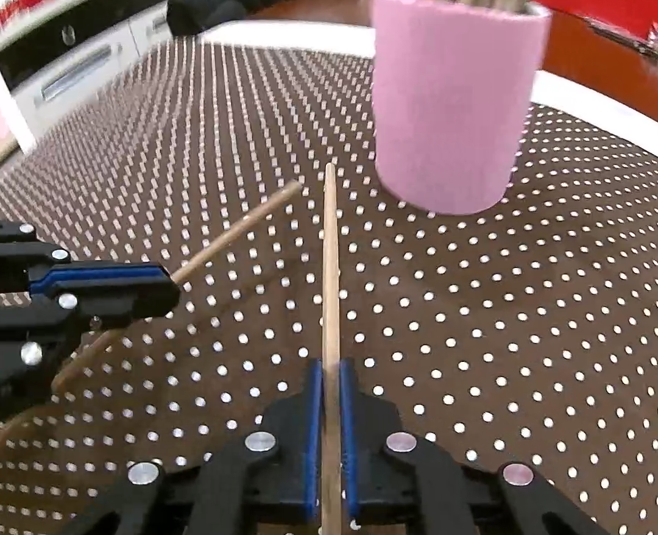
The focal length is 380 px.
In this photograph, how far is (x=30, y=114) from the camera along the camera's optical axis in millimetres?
733

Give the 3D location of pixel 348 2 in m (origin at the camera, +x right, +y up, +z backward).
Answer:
(0.031, 0.428, -0.496)

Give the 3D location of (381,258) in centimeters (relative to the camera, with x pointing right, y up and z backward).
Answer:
(2.5, 0.4, -17.6)

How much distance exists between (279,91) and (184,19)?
44.3 centimetres

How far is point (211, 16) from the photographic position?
53.9cm

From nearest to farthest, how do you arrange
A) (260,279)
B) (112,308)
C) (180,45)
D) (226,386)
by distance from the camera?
(112,308) < (226,386) < (260,279) < (180,45)

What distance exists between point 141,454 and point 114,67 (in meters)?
1.202

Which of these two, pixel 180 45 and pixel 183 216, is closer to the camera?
pixel 183 216

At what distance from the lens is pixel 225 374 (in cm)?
14.7

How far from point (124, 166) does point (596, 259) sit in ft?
1.042

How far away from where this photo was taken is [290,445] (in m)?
0.077

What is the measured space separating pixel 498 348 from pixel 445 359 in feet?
0.078

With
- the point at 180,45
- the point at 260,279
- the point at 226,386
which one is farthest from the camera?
the point at 180,45

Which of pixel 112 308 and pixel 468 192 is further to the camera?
pixel 468 192

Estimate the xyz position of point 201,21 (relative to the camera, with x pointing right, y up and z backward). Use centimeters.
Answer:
(-22.5, 43.8, -53.7)

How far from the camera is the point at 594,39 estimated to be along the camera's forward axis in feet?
1.417

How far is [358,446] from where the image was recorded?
0.077m

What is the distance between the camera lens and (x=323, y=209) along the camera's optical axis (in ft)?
0.651

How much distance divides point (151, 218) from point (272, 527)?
0.183m

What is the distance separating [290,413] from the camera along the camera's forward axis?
0.089 meters

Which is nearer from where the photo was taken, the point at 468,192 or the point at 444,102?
the point at 444,102

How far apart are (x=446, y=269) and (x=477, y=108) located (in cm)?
7.5

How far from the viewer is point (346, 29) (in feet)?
1.257
